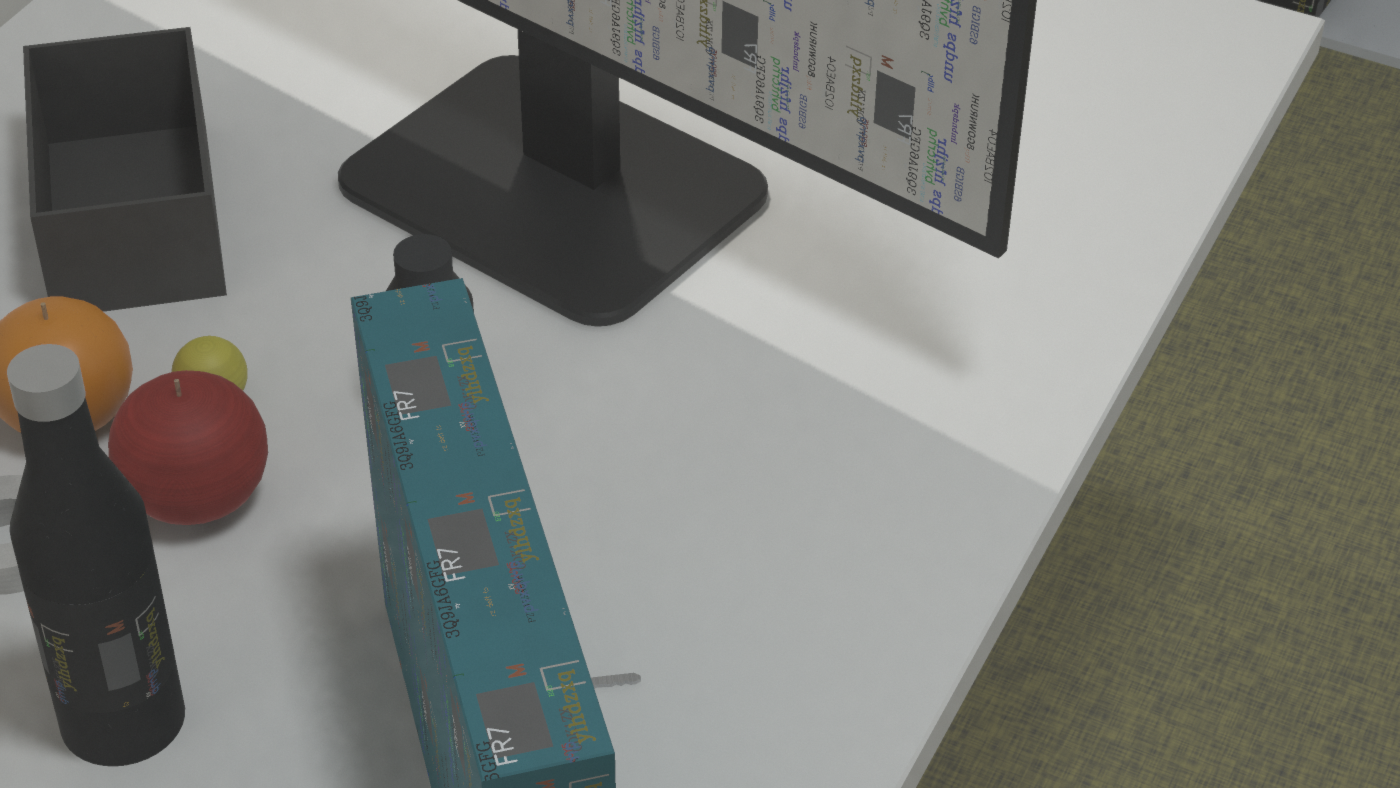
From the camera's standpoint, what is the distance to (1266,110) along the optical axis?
5.263 ft

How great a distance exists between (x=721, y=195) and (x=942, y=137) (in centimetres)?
24.6

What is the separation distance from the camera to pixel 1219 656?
235.3 cm

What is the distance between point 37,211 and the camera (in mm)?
1415

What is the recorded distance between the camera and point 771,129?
1381mm

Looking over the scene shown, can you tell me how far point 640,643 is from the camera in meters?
1.282

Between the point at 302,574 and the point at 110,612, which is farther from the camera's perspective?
the point at 302,574

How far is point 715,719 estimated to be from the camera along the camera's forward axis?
1.247 metres

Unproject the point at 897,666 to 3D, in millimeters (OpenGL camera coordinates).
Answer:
(98, -135, -1272)

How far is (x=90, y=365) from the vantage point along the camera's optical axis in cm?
134.0

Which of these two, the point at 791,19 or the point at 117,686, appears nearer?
the point at 117,686

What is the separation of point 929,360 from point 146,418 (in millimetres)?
431

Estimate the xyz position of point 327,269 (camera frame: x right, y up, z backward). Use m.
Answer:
(-0.215, 0.072, -1.486)

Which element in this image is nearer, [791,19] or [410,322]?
[410,322]

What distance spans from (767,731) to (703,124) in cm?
47.9

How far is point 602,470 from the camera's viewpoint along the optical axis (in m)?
1.369

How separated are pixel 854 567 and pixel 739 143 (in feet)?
1.168
